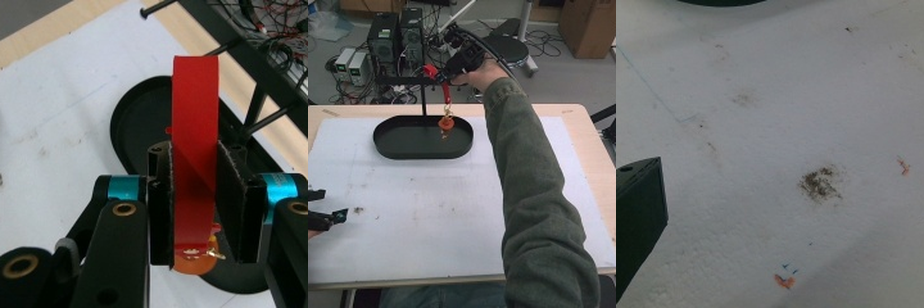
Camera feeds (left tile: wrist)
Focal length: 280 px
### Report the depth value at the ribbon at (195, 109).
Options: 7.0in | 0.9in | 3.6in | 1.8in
3.6in

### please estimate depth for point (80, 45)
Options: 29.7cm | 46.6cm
46.6cm

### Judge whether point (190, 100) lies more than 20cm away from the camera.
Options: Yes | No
No

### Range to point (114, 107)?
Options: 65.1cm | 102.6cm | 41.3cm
41.3cm

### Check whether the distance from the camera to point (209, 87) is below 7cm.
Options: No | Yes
No

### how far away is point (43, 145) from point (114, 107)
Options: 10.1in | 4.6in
4.6in

